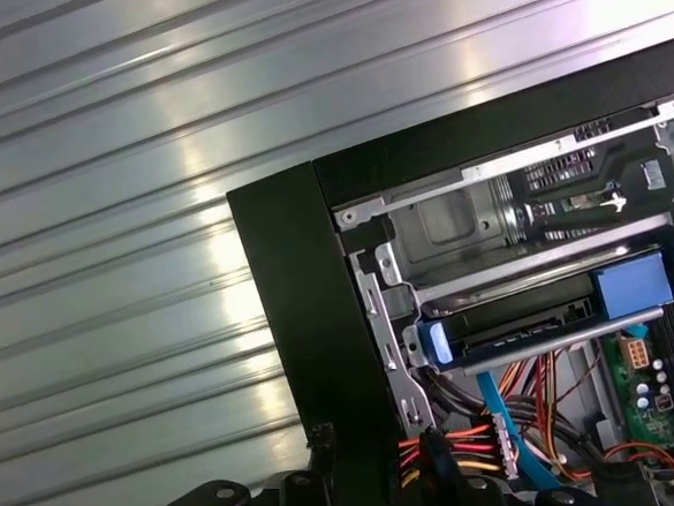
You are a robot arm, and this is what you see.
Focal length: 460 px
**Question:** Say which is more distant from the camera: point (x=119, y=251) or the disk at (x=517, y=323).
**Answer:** Probably point (x=119, y=251).

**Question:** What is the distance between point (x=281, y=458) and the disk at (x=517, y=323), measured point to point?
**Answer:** Around 23.6 cm, point to point.

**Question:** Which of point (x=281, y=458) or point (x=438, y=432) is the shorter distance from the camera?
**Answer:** Point (x=438, y=432) sits closer.

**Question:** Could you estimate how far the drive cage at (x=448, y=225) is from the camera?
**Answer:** Roughly 33.6 cm from the viewpoint.

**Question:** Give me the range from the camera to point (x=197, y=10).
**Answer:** Approximately 34.4 cm.

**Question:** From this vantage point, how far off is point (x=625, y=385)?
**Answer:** It's roughly 31.8 cm from the lens.

